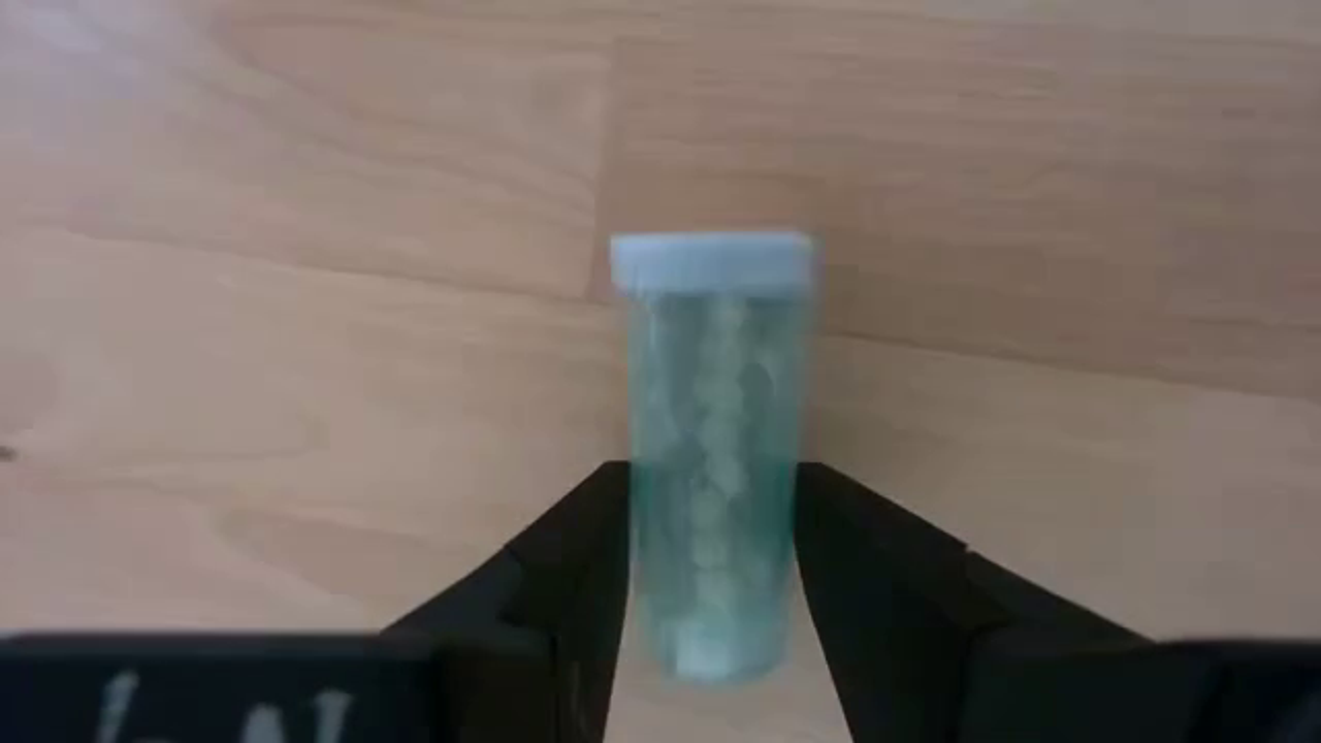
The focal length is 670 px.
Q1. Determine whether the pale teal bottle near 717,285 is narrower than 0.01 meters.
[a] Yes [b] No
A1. b

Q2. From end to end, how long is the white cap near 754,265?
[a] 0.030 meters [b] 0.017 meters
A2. a

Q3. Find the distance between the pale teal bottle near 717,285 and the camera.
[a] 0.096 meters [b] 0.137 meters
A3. a

